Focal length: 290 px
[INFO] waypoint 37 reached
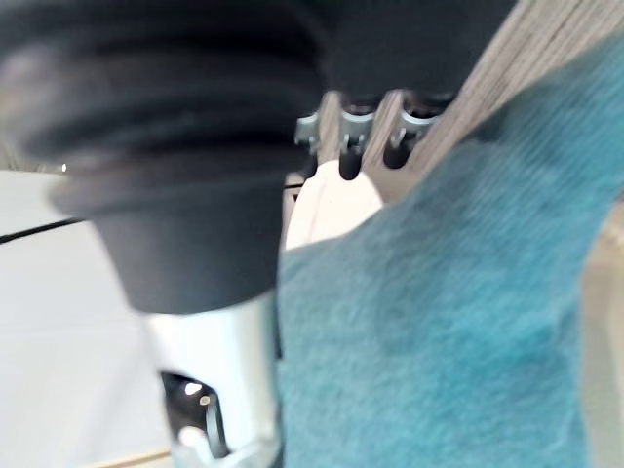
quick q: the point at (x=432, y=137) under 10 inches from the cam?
No

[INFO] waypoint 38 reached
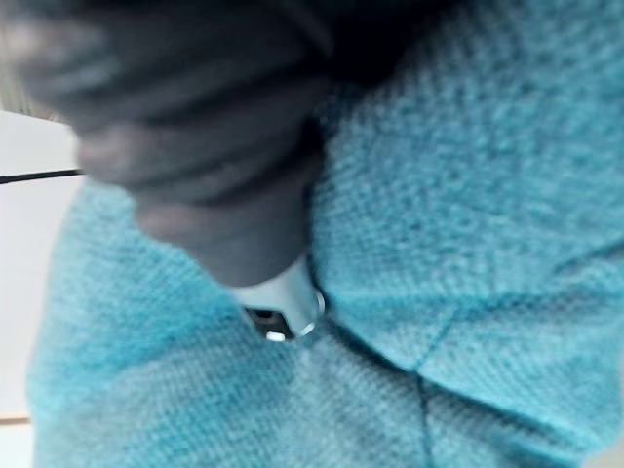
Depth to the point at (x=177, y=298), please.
3.6 inches from the camera.

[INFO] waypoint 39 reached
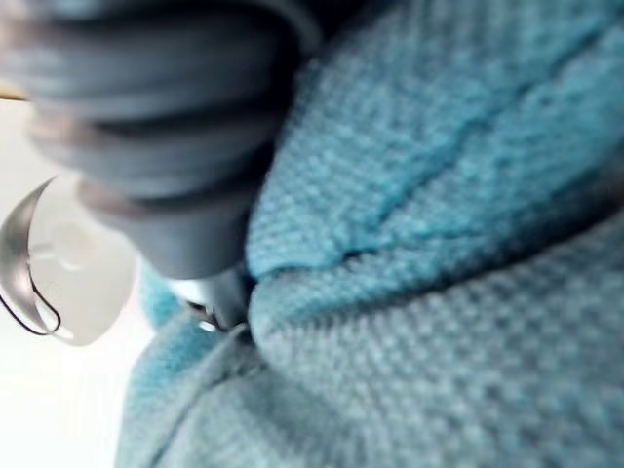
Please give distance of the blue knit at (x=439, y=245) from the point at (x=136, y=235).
About 3.1 inches apart.

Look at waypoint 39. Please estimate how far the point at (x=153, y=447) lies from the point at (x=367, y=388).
Straight line: 3.2 inches.

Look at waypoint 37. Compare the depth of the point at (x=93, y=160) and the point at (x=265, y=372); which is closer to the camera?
The point at (x=93, y=160) is the nearer one.

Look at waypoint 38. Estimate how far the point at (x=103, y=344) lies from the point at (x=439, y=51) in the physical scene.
About 4.6 inches, straight-line.

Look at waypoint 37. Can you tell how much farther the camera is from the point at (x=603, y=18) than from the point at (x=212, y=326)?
The point at (x=603, y=18) is 15.8 inches farther back.

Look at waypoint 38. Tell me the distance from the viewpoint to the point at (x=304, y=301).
Somewhere near 3.3 inches.

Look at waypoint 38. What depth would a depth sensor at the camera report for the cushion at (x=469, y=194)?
I'd say 2.5 inches.

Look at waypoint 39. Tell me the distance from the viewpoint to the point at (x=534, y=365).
The camera is 1.8 inches from the point at (x=534, y=365).

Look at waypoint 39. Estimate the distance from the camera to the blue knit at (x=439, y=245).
That's 2.4 inches.

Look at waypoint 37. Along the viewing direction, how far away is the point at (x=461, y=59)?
Somewhere near 3.0 inches.

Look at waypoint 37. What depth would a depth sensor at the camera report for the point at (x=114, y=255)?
Depth: 2.4 inches.

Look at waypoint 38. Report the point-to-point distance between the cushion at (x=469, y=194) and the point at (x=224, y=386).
My estimate is 3.3 inches.

